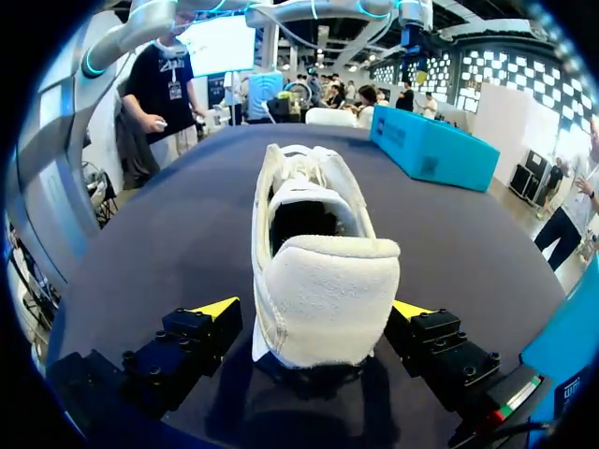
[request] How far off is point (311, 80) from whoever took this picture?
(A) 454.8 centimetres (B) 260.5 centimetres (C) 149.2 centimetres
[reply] (B) 260.5 centimetres
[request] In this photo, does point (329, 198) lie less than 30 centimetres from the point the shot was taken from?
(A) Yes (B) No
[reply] (A) Yes
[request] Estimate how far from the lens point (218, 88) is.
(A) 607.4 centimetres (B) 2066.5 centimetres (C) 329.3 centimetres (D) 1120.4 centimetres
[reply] (C) 329.3 centimetres
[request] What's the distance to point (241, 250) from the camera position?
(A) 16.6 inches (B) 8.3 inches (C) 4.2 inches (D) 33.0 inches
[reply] (B) 8.3 inches
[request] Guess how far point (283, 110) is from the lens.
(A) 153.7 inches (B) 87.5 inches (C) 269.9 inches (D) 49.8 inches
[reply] (B) 87.5 inches
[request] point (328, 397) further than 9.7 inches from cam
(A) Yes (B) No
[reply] (B) No
